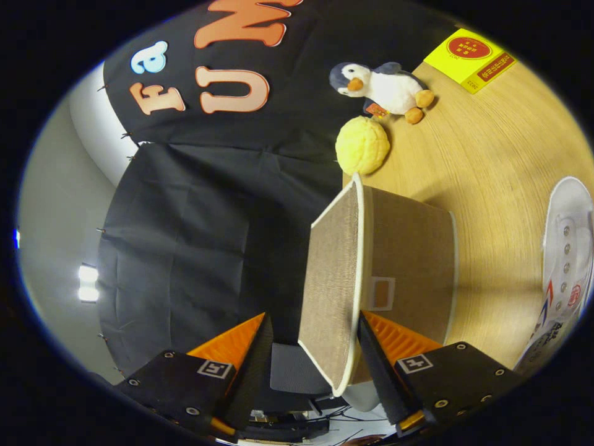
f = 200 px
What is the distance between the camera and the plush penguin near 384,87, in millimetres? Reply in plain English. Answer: The depth of the plush penguin near 384,87 is 295 millimetres.
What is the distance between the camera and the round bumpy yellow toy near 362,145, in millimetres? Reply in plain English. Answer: The depth of the round bumpy yellow toy near 362,145 is 418 millimetres.
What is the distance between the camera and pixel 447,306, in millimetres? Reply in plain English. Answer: The depth of pixel 447,306 is 191 millimetres.
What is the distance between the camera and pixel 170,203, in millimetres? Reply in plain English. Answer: The depth of pixel 170,203 is 958 millimetres.
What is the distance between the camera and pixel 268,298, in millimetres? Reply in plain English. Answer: The depth of pixel 268,298 is 924 millimetres.
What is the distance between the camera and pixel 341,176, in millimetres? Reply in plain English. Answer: The depth of pixel 341,176 is 1047 millimetres.
